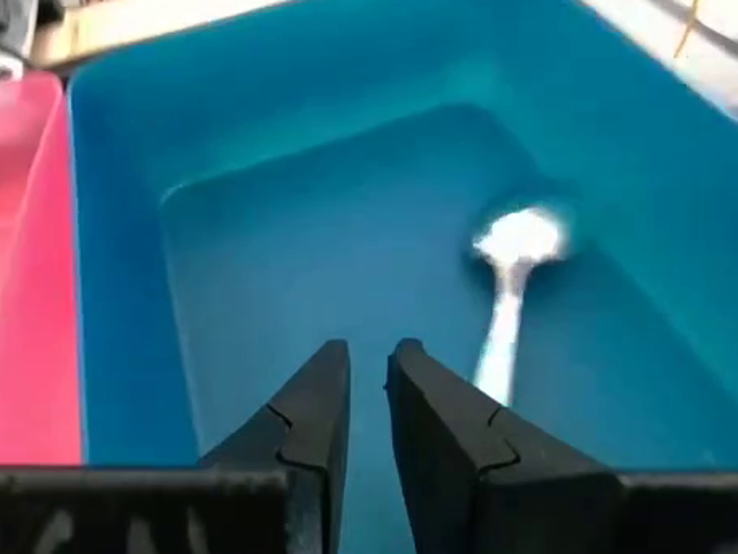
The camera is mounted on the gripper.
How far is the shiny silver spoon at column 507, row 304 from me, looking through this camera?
It's roughly 194 millimeters from the lens.
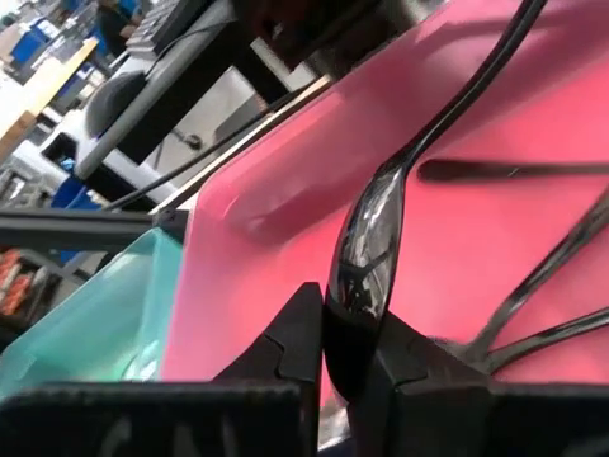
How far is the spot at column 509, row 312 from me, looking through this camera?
It's roughly 142 millimeters from the lens.
